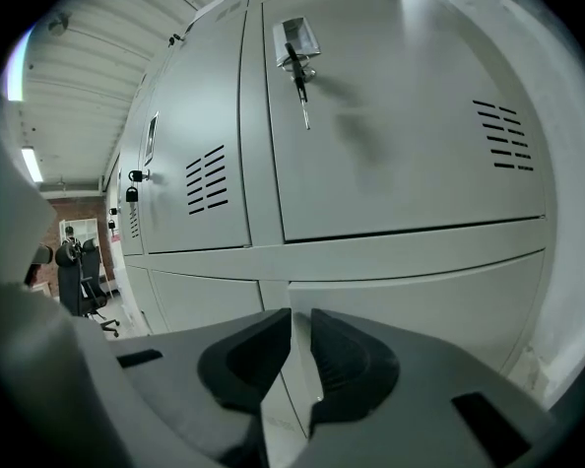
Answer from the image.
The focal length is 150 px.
is there a bottom locker door here
=> yes
